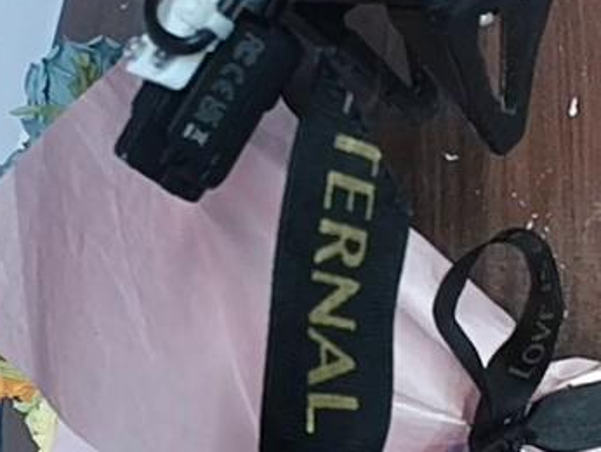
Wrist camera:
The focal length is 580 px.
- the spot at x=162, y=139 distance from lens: 14 centimeters
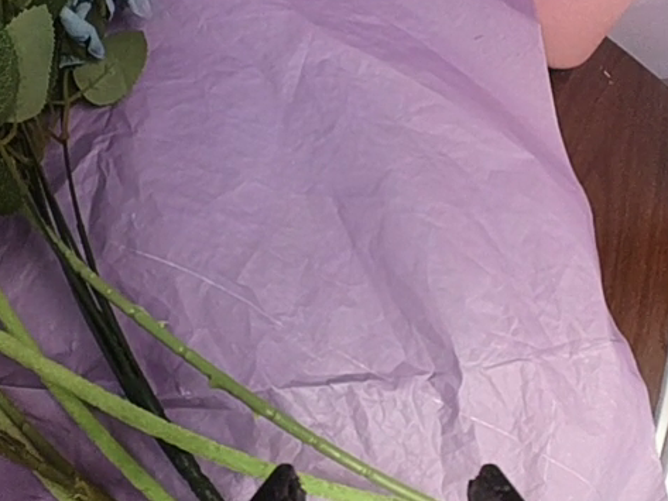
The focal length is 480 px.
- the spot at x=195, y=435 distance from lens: 15 centimeters
